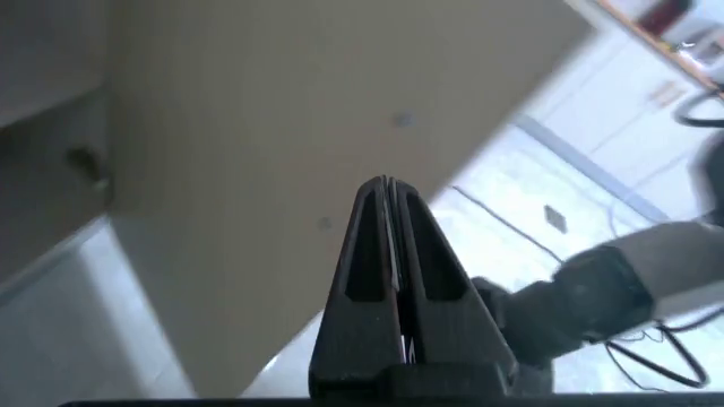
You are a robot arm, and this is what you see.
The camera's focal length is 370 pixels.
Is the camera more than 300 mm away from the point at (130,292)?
yep
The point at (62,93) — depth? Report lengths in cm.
41.5 cm
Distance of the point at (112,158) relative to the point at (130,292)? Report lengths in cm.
30.8 cm
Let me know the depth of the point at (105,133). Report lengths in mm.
506 mm
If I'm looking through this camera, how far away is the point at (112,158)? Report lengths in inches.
21.0 in
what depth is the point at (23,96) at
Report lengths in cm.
38.8 cm
